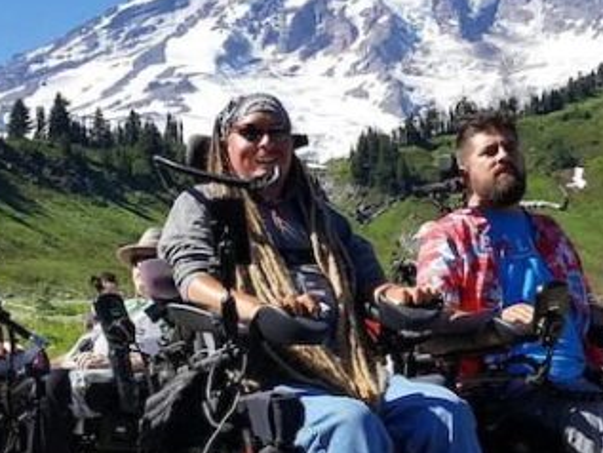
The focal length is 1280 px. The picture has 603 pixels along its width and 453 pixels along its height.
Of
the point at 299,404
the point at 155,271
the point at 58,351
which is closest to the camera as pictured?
the point at 299,404

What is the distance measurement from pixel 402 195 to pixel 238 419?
161 centimetres

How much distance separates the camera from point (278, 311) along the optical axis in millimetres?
3727

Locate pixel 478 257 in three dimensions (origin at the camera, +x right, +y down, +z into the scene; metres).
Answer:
(0.69, 0.12, 4.96)

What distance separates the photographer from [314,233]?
4.56 meters

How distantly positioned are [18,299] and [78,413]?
75669 millimetres

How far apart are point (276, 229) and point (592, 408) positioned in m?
1.29

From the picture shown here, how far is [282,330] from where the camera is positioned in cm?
369

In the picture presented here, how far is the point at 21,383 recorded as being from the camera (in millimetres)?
4646

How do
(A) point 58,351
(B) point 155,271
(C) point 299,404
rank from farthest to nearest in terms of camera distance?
1. (A) point 58,351
2. (B) point 155,271
3. (C) point 299,404

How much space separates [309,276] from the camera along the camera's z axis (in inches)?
174

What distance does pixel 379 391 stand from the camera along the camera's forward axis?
4127 mm

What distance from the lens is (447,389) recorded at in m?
4.33

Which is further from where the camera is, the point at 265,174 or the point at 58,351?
the point at 58,351

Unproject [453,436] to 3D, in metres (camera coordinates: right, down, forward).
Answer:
(0.47, 0.64, 3.89)

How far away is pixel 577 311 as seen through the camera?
4912mm

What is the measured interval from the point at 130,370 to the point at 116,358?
119mm

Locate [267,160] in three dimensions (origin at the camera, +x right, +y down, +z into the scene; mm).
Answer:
(-119, -230, 4489)

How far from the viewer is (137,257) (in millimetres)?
7637

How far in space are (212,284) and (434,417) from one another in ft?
2.77

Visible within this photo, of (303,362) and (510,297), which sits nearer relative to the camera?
(303,362)

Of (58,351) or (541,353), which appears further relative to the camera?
(58,351)

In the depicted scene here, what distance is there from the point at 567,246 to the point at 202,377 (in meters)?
1.78
